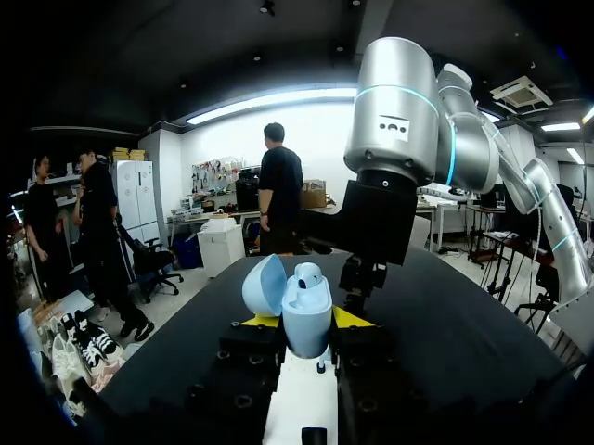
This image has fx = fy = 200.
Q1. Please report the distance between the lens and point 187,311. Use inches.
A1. 13.6 inches.

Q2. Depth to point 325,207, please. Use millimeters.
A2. 2423 millimeters.

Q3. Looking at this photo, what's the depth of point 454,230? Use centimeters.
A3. 298.0 centimeters.

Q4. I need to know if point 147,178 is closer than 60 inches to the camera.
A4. No.

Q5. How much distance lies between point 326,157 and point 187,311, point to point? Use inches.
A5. 118.5 inches.

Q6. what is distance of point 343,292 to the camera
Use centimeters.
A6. 41.4 centimeters.

